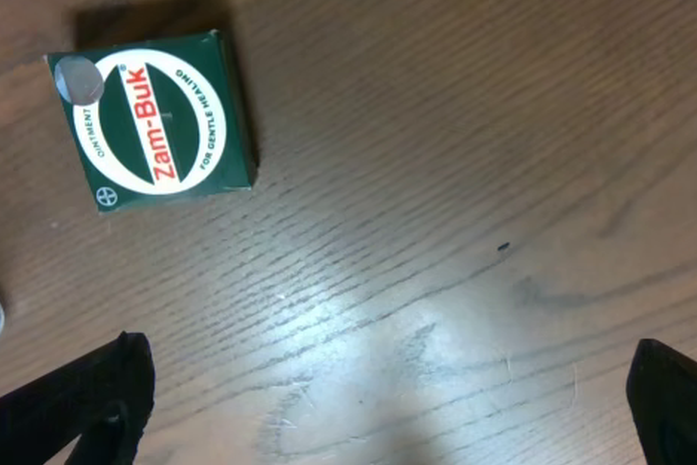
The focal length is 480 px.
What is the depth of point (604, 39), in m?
0.219
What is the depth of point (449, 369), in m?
0.272
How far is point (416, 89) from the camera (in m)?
0.217
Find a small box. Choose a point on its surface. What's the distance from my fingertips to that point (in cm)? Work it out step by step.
Where the fingertips would meet: pixel (388, 375), depth ≈ 9.5 cm
Small box: pixel (161, 134), depth ≈ 18.3 cm
Ahead = object depth - fingertip depth = 18.3 - 9.5 = 8.8 cm
Right of the fingertips ≈ -8.7 cm
Down from the fingertips ≈ -5.9 cm
Straight-line distance = √(ahead² + right² + down²) = √(8.8² + (-8.7)² + (-5.9)²) = 13.7 cm
